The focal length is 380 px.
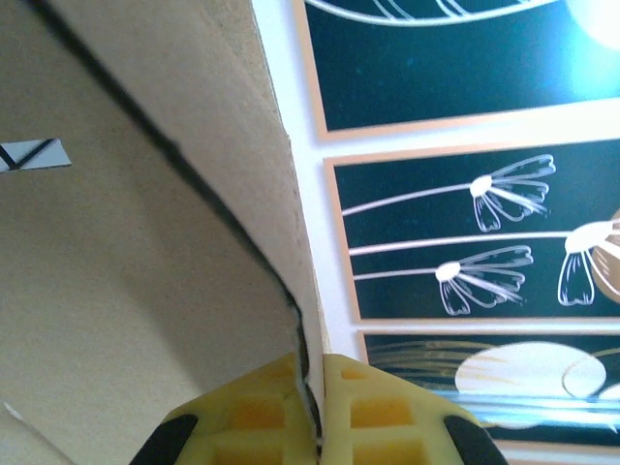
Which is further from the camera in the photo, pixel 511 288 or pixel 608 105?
pixel 511 288

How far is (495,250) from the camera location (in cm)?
50.3

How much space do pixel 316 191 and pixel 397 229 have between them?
11.9cm

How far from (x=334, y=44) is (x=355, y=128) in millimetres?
88

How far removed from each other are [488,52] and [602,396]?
0.714 metres

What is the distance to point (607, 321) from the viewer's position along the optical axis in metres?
0.568

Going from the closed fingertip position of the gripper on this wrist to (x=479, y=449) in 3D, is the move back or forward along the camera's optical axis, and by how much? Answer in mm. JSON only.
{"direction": "back", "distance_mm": 38}

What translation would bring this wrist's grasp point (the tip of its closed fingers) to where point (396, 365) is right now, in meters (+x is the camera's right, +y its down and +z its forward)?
(0.168, 0.216, 0.637)

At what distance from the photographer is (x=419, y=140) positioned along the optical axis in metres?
0.410

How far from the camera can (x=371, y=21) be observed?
0.337m

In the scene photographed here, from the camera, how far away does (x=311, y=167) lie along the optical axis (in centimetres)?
44.7

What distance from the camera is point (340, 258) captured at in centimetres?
54.6

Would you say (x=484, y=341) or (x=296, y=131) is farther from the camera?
(x=484, y=341)

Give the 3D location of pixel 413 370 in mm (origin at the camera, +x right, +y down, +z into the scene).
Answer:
(203, 263, 738)

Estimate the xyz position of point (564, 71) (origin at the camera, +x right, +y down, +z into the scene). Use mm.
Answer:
(233, -149, 345)

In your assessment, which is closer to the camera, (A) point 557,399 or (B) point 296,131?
(B) point 296,131

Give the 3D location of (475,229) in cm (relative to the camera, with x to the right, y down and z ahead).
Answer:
(21.0, -0.7, 48.1)

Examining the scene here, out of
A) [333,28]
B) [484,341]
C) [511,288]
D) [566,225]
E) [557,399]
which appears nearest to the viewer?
[333,28]

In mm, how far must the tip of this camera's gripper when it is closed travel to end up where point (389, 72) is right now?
339

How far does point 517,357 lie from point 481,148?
43.9 cm

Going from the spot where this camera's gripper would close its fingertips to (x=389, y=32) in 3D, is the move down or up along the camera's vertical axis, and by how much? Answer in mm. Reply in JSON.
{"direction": "up", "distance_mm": 215}

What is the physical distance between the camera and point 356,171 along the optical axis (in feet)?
1.463

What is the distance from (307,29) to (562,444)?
2.717ft

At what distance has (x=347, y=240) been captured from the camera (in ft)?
1.713

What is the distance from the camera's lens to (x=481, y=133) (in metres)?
0.395

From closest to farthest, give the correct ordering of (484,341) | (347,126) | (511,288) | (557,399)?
(347,126)
(511,288)
(484,341)
(557,399)

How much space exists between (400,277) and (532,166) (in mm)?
229
